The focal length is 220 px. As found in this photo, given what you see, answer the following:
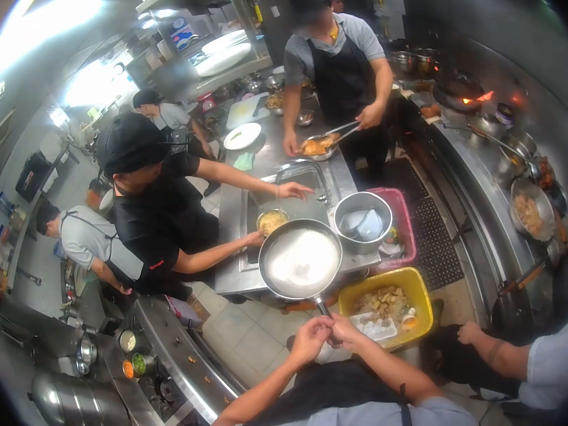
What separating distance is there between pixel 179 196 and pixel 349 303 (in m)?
0.89

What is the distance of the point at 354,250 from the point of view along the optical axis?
29.78 inches

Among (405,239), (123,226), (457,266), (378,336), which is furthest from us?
(457,266)

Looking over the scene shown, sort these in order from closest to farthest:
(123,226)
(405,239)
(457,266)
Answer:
(123,226) < (405,239) < (457,266)

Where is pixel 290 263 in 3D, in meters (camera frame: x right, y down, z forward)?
(0.025, 0.191, 0.808)

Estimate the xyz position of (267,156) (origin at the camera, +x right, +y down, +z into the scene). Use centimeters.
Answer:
(-9.5, -32.2, 122.3)

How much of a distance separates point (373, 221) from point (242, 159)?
0.82m

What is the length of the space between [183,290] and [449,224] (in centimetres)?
239.4

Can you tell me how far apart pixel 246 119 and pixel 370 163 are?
3.470 feet

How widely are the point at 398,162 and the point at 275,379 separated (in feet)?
6.89

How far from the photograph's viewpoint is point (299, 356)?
1.402ft

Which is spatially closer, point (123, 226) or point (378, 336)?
point (123, 226)

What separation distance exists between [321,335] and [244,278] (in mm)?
449

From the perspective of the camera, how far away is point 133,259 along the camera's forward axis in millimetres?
1165

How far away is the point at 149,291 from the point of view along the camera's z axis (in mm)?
1329

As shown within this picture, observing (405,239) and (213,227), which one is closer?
(213,227)

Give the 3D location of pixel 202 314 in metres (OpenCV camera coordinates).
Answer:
(-0.733, 0.908, 1.718)

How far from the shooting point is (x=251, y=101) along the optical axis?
1.61 m

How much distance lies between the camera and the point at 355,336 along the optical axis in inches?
18.18

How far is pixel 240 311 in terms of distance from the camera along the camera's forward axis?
158.7 centimetres

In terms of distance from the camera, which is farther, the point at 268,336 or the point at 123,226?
the point at 268,336

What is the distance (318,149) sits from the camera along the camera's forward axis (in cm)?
98.5

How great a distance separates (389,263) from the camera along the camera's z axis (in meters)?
0.95
